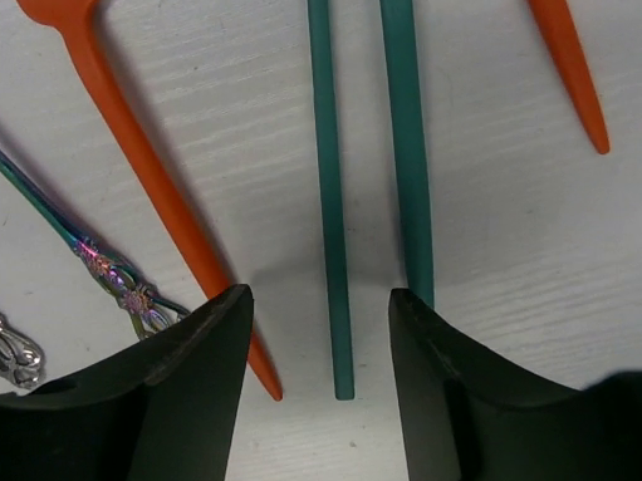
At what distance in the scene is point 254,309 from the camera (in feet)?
0.524

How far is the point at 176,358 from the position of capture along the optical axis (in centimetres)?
8.9

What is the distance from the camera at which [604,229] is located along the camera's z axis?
0.143 metres

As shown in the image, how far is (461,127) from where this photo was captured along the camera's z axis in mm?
131

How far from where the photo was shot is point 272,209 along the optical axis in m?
0.144

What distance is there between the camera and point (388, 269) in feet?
0.497

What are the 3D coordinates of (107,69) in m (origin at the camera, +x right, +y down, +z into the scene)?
(-0.053, -0.043, 0.124)

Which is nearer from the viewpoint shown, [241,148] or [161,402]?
[161,402]

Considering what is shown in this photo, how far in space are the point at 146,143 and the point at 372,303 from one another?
0.082m

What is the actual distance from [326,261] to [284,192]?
0.025m

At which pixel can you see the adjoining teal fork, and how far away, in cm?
[405,121], 12.9 cm

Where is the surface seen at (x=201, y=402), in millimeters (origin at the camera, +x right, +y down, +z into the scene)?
(-24, 32, 98)

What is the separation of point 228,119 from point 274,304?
0.196 ft

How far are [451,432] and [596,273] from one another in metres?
0.107

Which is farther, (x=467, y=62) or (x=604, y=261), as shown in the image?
(x=604, y=261)

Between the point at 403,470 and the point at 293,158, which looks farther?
the point at 403,470

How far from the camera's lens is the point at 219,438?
0.111 m

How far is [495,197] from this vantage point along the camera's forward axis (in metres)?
0.140
